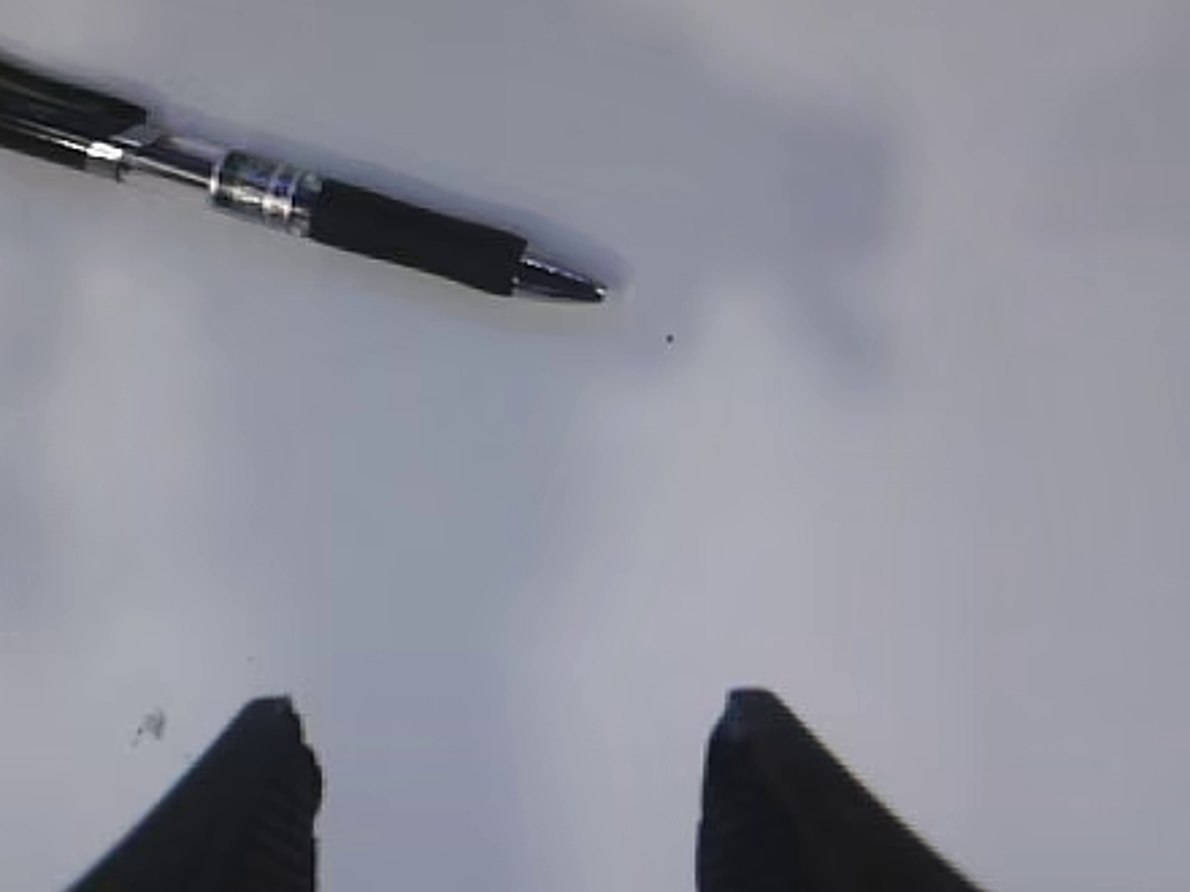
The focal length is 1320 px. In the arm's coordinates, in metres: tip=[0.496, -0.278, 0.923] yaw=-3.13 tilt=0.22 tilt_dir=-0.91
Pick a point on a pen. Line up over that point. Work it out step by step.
Pen: at (223, 182)
Spot straight below the gripper: (579, 417)
Gap right in the picture ≈ -0.064 m
Gap up in the picture ≈ 0.043 m
Picture right, in the arm's axes = (cos(yaw), sin(yaw)) = (cos(-3.13), sin(-3.13)) = (-1.000, -0.012)
Picture up, in the arm's axes = (-sin(yaw), cos(yaw)) = (0.012, -1.000)
Move = gap right · picture right + gap up · picture up = -0.064 · (-1.000, -0.012) + 0.043 · (0.012, -1.000) = (0.065, -0.042) m
New position = tip + move = (0.496, -0.278) + (0.065, -0.042) = (0.561, -0.320) m
Distance to move = √(0.065² + (-0.042)²) = 0.077 m
Already lined up (within 0.02 m)? 0.077 ≥ 0.02, so no
